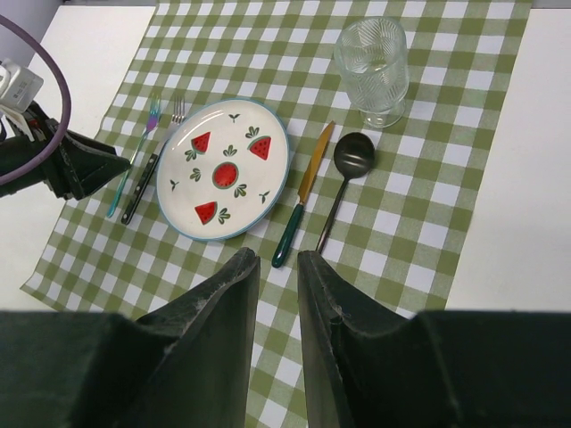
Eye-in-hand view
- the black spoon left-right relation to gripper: Right
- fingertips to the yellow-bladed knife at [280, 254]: 26.8 centimetres
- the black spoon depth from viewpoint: 40.4 centimetres
